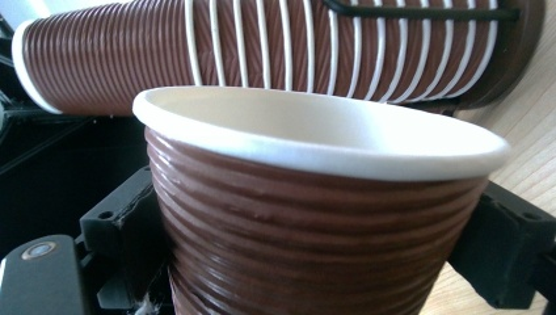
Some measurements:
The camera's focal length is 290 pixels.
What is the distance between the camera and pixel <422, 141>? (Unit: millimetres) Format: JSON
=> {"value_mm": 99}
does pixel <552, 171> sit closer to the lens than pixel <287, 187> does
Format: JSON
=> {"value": false}
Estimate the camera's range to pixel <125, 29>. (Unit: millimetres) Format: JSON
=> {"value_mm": 167}
